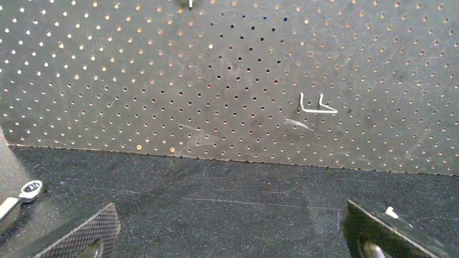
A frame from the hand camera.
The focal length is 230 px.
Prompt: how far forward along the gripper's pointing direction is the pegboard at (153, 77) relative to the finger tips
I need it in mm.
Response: 235 mm

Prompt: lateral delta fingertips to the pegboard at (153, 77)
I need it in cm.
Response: left 11.1 cm

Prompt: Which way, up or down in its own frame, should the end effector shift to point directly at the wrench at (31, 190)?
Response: down

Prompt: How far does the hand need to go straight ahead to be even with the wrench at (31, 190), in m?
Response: 0.139 m

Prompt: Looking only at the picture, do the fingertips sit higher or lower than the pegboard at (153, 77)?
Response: lower

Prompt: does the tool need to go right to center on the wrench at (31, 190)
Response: no

